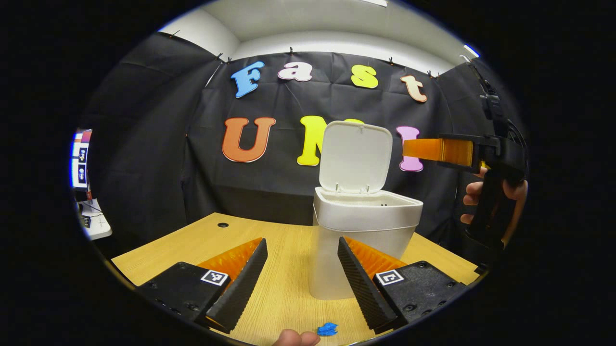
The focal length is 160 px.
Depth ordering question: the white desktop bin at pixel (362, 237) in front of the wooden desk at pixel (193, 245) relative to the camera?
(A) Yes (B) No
A
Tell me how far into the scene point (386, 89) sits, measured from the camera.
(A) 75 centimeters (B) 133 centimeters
A
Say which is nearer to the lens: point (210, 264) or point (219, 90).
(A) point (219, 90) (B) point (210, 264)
B
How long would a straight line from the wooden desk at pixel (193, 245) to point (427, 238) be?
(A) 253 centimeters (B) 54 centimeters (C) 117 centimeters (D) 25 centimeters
C
